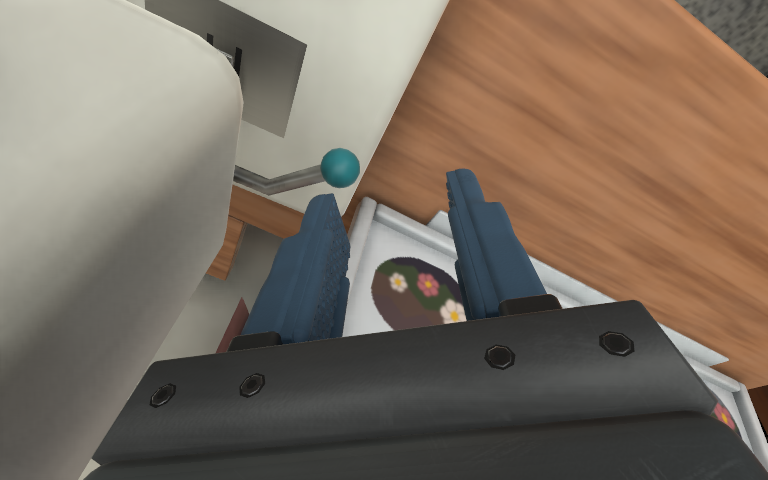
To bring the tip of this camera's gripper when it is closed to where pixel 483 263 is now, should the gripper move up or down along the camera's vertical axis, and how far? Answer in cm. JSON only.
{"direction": "down", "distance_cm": 1.8}

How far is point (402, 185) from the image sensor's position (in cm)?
31.4

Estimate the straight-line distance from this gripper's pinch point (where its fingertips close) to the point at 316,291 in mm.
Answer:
62

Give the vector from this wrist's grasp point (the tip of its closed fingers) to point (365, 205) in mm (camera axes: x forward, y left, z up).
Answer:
(162, 21, 18)

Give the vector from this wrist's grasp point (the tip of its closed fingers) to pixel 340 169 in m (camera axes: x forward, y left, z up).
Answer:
(0.002, 0.023, 0.018)

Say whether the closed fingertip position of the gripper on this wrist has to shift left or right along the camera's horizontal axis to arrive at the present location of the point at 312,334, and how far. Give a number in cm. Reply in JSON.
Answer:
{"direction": "left", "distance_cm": 2.4}

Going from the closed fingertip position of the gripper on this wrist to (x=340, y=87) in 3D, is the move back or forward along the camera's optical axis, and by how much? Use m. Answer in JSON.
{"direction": "forward", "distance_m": 0.043}

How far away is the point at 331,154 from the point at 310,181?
1.8cm

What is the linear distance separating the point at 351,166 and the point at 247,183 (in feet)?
0.18

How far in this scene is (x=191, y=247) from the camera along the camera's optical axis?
0.402 feet

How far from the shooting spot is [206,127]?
99 mm

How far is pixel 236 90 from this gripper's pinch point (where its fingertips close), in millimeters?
73

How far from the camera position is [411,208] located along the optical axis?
0.33 meters

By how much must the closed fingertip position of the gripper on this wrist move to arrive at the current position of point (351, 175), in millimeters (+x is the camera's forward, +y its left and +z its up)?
(5, 19, 16)

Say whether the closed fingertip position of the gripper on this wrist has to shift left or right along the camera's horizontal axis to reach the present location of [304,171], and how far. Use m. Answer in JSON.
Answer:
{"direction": "left", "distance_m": 0.041}

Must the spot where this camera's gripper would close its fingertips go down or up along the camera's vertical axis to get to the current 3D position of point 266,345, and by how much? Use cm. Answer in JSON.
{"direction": "down", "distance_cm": 3.6}

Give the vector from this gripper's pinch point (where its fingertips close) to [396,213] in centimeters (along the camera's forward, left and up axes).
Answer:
(17.4, -0.7, 1.2)

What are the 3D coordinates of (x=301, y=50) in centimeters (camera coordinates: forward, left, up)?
(18.5, 4.2, 9.6)

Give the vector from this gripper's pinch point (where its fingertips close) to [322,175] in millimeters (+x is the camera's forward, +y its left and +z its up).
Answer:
(8, 32, 17)
